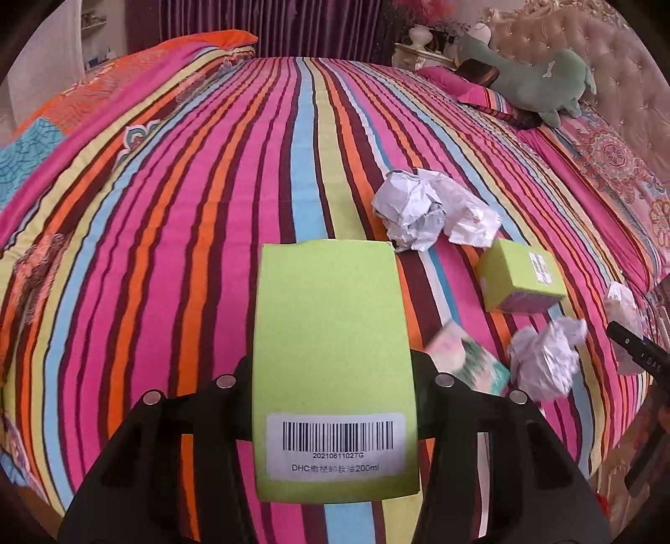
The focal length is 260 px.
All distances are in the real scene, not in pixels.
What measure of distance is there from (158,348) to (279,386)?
6.20 inches

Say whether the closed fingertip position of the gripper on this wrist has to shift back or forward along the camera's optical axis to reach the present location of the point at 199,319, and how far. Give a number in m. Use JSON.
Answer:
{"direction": "forward", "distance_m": 0.046}

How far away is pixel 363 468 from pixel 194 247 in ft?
0.738

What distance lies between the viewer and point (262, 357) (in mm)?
64

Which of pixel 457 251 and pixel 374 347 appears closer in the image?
pixel 374 347

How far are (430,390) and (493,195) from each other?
380mm

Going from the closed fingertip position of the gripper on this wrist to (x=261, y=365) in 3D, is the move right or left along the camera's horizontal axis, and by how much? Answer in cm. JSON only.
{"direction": "left", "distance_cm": 1.9}

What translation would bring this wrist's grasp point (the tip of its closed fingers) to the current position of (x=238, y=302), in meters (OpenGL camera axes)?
(-0.075, 0.011, -0.059)

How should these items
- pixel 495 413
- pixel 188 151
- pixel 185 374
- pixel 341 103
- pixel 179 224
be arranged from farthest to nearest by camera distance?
pixel 341 103 > pixel 188 151 > pixel 179 224 > pixel 185 374 > pixel 495 413

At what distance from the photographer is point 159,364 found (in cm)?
15.1

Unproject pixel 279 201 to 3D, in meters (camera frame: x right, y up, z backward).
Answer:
(-0.059, 0.075, -0.260)

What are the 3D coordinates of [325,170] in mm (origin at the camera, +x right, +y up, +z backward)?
(-11, 125, -301)

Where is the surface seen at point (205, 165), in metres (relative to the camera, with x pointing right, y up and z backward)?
(-0.170, 0.141, -0.289)

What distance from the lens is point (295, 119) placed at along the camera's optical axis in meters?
0.388

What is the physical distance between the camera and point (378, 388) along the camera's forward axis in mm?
62

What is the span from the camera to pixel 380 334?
0.069 m

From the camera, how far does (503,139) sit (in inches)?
21.24

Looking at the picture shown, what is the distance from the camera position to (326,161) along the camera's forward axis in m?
0.314

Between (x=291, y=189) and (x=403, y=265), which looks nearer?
(x=403, y=265)

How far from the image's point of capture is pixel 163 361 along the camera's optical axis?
153 millimetres

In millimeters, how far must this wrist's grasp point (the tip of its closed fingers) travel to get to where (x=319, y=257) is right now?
64

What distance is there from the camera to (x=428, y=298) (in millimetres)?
213

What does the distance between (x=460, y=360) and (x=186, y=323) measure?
0.673ft

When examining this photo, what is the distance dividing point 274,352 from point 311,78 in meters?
0.814

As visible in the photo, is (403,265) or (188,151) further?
(188,151)

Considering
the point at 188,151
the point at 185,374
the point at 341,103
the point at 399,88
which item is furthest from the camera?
the point at 399,88

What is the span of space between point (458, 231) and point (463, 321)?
84mm
